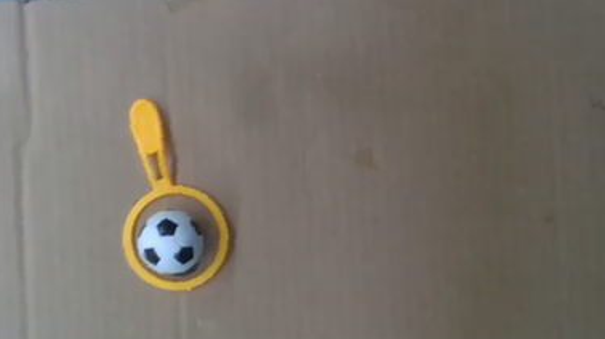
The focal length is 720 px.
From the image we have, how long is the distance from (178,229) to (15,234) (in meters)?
0.10

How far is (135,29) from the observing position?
0.42 meters

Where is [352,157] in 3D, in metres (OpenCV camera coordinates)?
(0.029, -0.007, 0.416)

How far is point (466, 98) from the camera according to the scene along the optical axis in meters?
0.42

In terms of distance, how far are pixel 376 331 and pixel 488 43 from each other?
0.18m

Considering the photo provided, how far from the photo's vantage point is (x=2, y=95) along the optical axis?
413 mm

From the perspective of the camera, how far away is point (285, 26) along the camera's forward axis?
418mm

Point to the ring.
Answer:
[173,227]

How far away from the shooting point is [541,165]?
0.42 metres

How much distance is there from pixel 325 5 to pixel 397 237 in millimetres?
140

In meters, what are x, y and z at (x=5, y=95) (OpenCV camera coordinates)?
(-0.169, -0.042, 0.413)

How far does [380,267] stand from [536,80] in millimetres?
141

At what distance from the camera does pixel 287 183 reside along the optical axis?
16.36 inches

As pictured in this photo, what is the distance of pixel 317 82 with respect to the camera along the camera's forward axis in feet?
1.37

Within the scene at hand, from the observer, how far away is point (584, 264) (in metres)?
0.42
